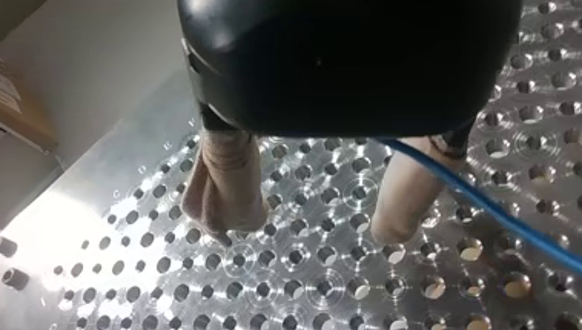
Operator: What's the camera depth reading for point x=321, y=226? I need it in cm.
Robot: 20.5
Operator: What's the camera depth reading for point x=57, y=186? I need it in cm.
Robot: 29.2
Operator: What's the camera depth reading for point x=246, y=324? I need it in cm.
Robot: 19.5
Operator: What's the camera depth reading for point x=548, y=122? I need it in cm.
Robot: 18.6
